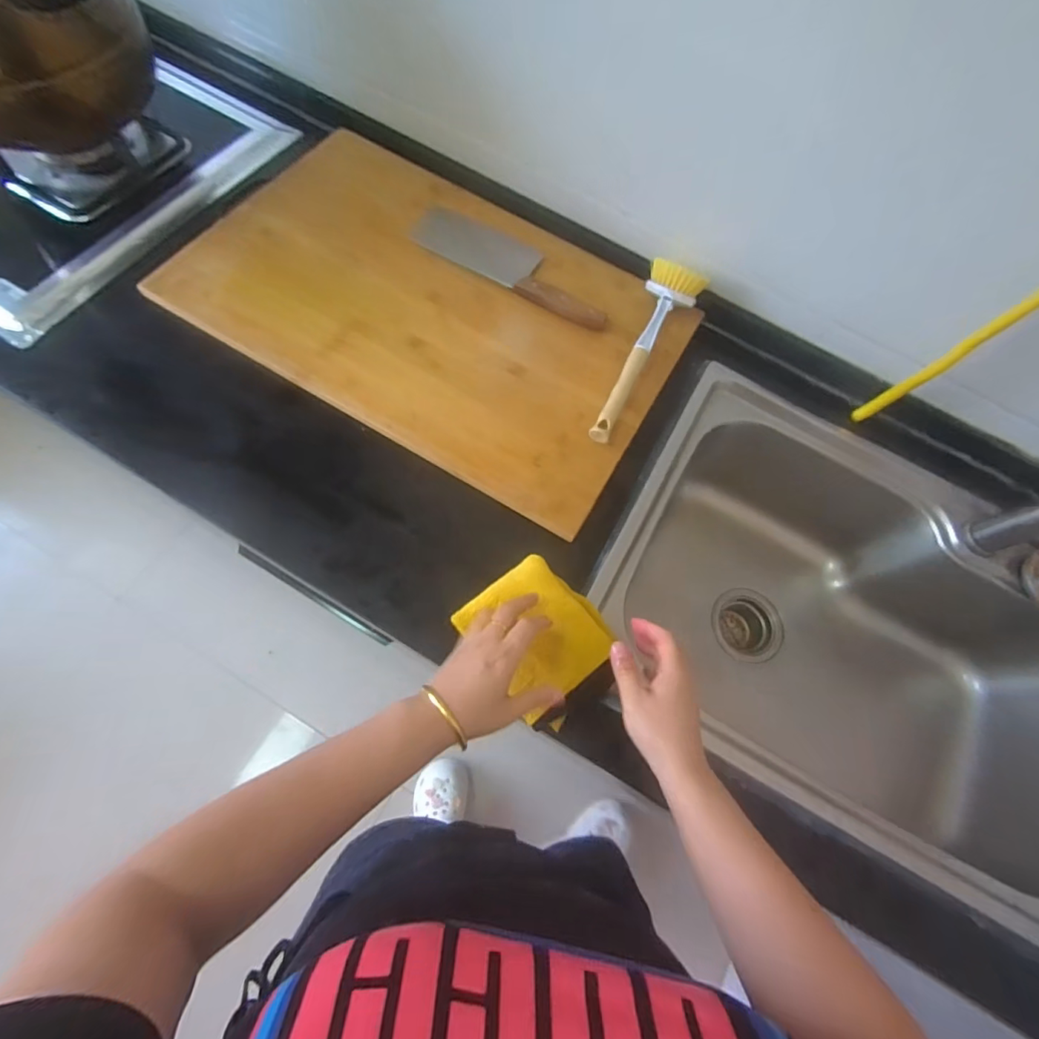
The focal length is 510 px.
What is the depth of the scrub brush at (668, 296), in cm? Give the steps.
Edge pixels: (694, 270), (589, 437)
Physical size across the view: about 23.6 cm
Apparent size = sqrt((694 - 589)^2 + (437 - 270)^2) = 197 px
Distance from the camera = focal length * physical size / apparent size = 510 * 23.6 / 197 = 61.1 cm
